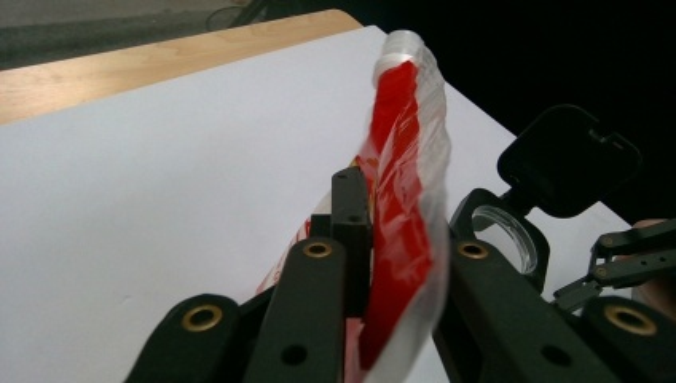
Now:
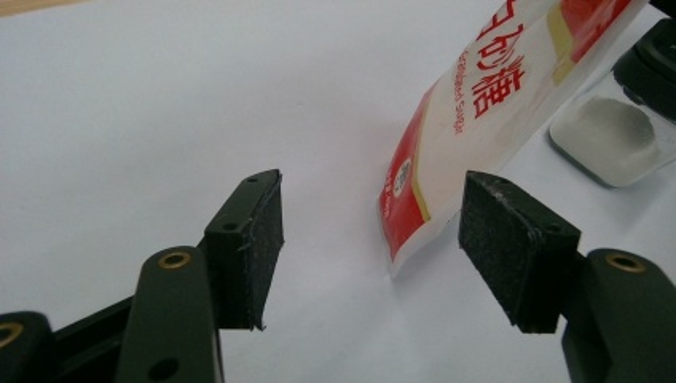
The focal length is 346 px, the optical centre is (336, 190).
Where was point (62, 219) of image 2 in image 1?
out of view
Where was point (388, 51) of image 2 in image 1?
[241, 200]
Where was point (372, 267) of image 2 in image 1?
out of view
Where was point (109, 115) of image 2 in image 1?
out of view
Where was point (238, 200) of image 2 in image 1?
on the gripper
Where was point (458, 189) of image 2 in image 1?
out of view
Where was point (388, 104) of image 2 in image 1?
[238, 273]
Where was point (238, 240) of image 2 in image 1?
on the gripper
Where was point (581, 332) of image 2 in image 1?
on the gripper
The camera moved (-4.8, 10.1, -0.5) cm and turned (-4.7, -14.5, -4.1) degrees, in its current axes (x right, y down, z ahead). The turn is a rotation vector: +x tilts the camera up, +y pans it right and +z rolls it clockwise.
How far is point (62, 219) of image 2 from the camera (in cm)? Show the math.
Match in image 1: out of view, so can't triangulate
Estimated depth ≈ 17.8 cm
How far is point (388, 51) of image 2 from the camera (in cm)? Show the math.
Match in image 1: (241, 200)
Lens distortion: small
With the camera's turn undone = (241, 200) rotated by (4.7, 14.5, 4.1) degrees = (331, 168)
Shift in y = 168 - 51 = 117 px
Pixels from centre = 168 - 190 = -22 px
Depth = (focal length · move down - pixels from centre · move ahead) / shift = (346 · 10.1 - (-22) · (-0.5)) / 117 = (3494.6 - 11) / 117 = 3483.6 / 117 = 29.8 cm
